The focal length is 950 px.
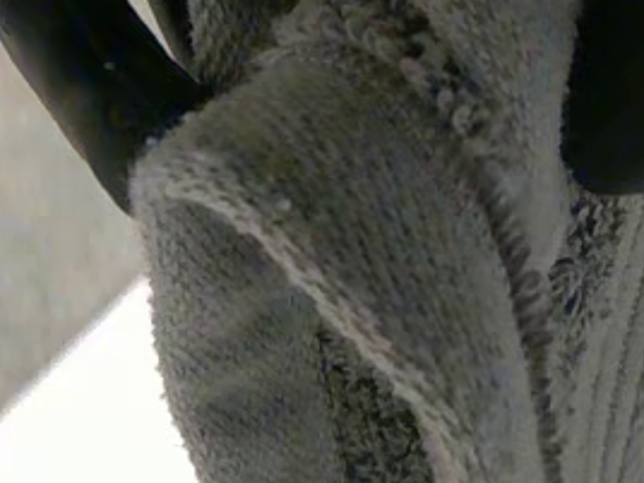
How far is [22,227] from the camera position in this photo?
2.125ft

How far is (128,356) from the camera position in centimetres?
59.6

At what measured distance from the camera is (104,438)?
21.05 inches

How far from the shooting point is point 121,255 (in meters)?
0.679
